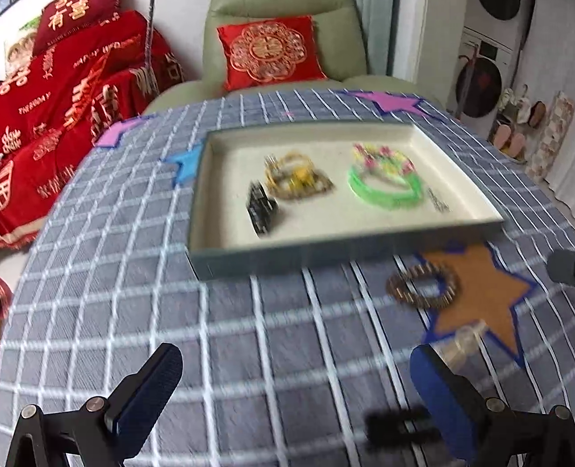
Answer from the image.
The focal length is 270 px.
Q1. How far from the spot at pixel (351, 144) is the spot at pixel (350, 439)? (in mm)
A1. Around 335 mm

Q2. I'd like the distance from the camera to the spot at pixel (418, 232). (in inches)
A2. Around 8 in

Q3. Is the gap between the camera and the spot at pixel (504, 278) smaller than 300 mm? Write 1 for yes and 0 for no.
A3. 1

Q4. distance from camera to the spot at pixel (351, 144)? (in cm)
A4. Around 35 cm

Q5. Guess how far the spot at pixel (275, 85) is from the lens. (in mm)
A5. Around 966 mm

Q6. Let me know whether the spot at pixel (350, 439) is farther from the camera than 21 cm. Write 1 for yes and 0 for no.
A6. 0

